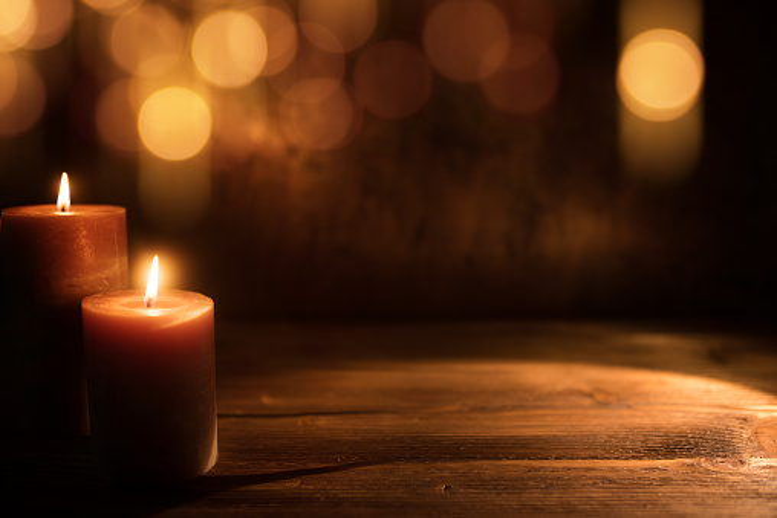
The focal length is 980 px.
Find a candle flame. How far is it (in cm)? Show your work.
Position in the image: (152, 283)
Endpoints: (149, 306), (156, 255)
Apparent size = √((156 − 149)² + (306 − 255)²) = 51 px
Actual size ≈ 2.5 cm
Distance = focal length × actual size ÷ apparent size = 980 × 2.5 ÷ 51 = 48.0 cm
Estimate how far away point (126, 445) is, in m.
0.474
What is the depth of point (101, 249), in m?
0.533
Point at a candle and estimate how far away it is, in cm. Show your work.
Position in the image: (150, 384)
Endpoints: (155, 259), (158, 482)
Apparent size = √((158 − 155)² + (482 − 259)²) = 223 px
Actual size ≈ 10.8 cm
Distance = focal length × actual size ÷ apparent size = 980 × 10.8 ÷ 223 = 47.5 cm
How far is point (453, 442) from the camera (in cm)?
52.7
